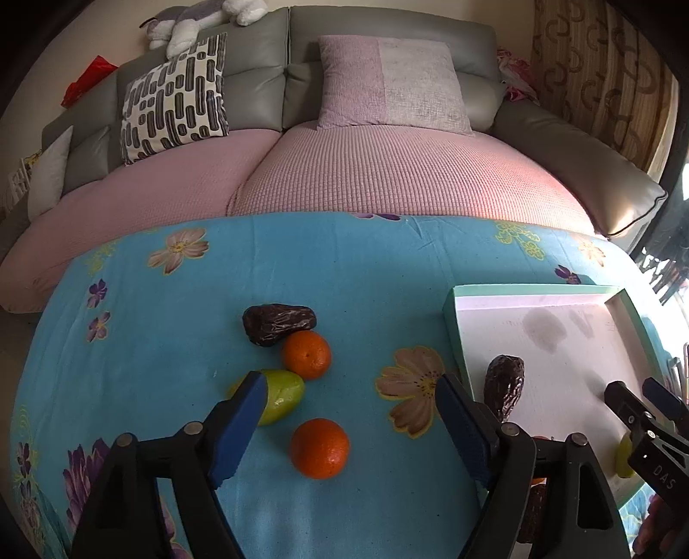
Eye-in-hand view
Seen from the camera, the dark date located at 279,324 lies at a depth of 18.8 cm.
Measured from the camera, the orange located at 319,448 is 13.3 cm away.
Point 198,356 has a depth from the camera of 19.5 cm.
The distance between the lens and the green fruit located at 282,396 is 15.8 cm.
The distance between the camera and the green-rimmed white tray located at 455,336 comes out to 18.8 cm.
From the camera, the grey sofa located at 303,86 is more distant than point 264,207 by 24.4 cm.
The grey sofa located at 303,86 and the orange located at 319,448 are 90.4 cm apart.
